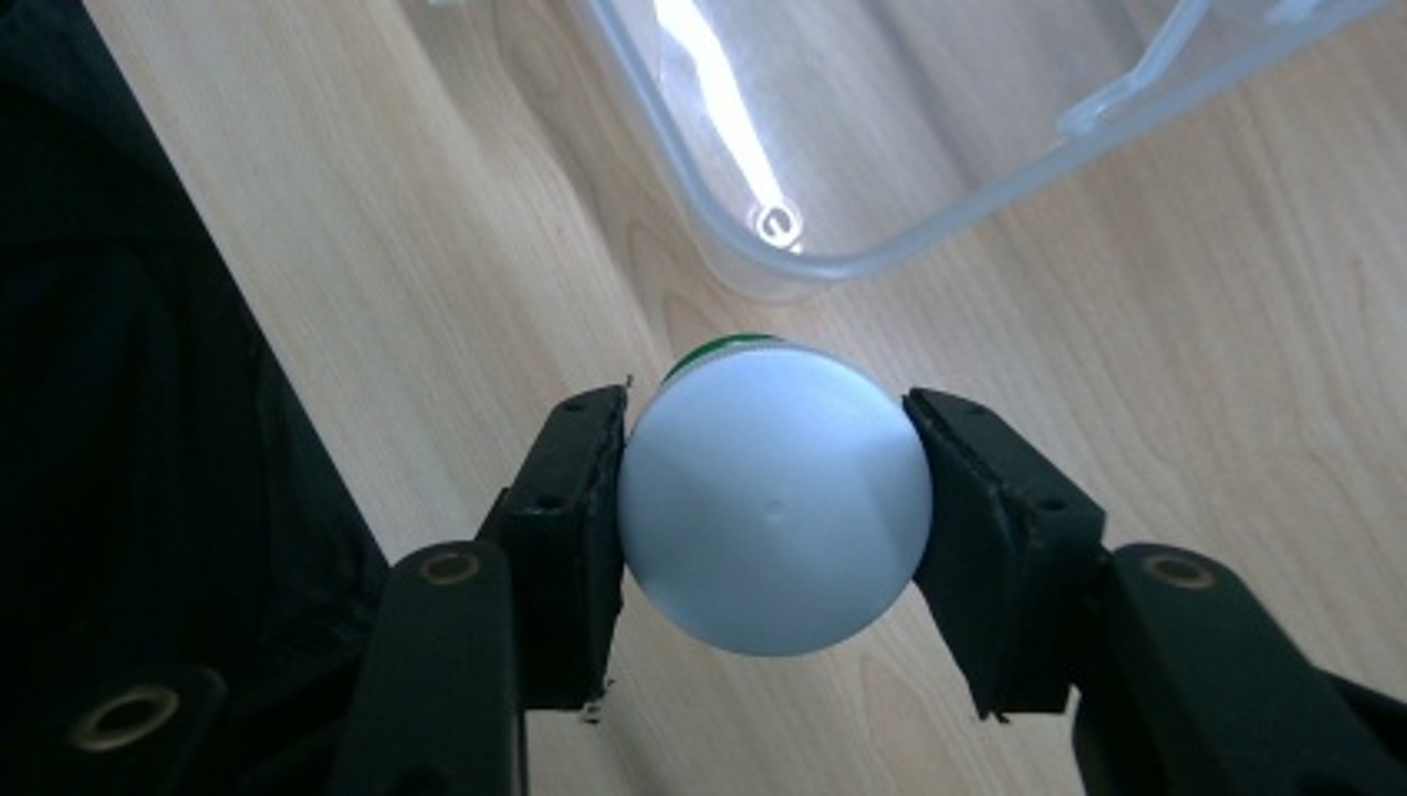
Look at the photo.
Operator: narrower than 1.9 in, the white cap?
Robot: Yes
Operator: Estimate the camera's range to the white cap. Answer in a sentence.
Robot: I'd say 3.4 in.
